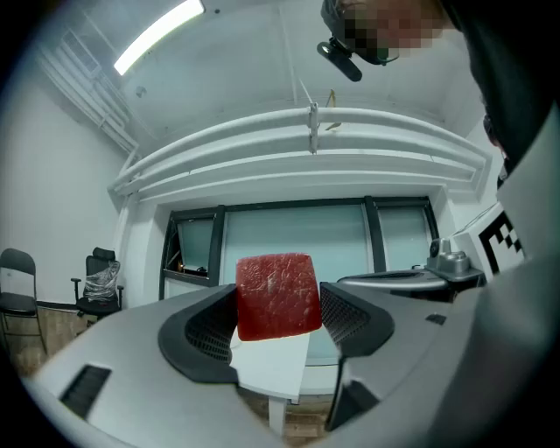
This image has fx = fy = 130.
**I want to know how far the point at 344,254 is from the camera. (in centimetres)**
About 120.8 centimetres.

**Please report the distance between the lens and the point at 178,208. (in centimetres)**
154.1 centimetres or so.

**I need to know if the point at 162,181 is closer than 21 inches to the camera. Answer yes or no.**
no

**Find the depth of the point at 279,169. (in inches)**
I'd say 46.4 inches.

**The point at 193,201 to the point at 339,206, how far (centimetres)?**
Straight line: 163.8 centimetres.

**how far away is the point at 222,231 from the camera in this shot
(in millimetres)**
About 1444 millimetres from the camera.

